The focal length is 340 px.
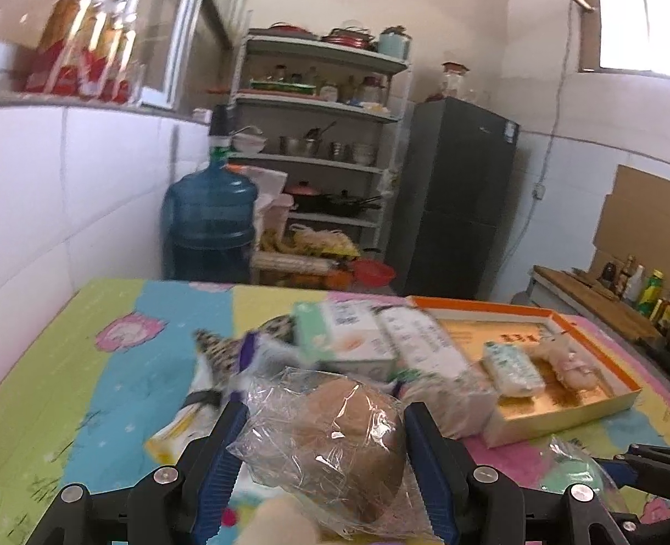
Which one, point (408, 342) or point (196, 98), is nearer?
point (408, 342)

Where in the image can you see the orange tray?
(572, 412)

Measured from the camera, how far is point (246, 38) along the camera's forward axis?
156.4cm

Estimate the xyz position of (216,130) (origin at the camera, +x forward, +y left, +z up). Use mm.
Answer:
(888, 339, 424)

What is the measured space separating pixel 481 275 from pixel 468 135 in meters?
0.97

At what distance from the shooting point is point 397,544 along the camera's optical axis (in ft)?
0.45

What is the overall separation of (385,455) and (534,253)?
2227 millimetres

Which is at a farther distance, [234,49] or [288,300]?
[234,49]

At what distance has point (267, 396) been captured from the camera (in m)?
0.11

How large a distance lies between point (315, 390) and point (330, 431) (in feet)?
0.06

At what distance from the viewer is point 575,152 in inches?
61.59

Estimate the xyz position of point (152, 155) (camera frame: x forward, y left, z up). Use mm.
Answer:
(714, 439, 302)

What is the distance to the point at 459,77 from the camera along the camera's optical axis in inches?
77.15

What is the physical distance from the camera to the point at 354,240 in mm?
2307

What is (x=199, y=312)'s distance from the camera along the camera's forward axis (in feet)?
1.25

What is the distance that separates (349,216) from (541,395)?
1.92 metres

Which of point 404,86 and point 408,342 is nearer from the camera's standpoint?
point 408,342

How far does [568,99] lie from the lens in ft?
5.12
